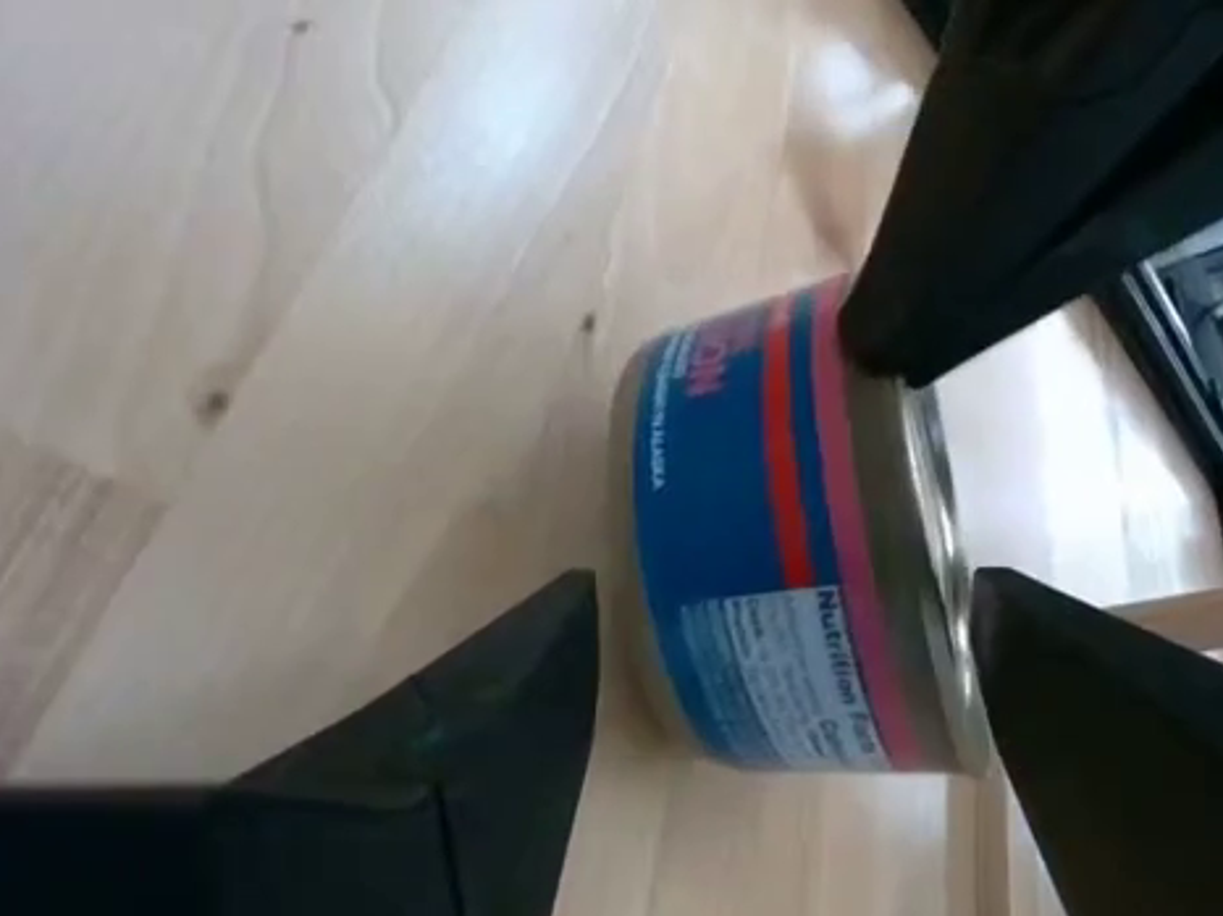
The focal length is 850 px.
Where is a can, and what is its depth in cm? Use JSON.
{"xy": [791, 560], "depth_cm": 11.3}
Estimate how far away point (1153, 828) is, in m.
0.069
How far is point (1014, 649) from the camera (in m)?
0.092
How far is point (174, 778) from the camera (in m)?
0.097
